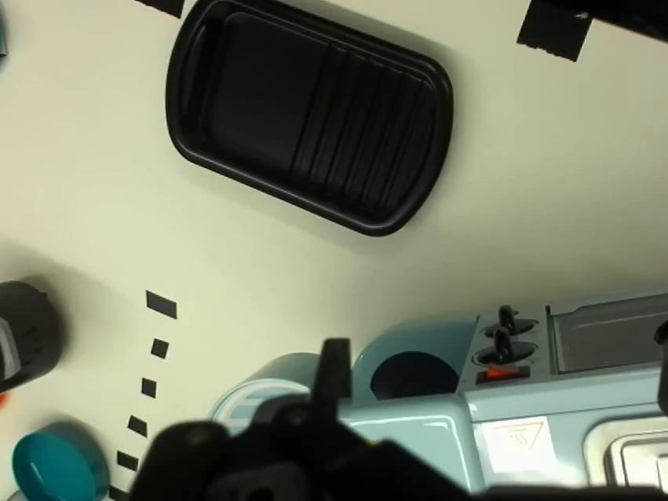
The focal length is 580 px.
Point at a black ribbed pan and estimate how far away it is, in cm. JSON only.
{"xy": [311, 109], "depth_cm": 51.2}
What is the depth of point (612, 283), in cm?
48.5
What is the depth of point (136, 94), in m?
0.547
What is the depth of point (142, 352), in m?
0.617
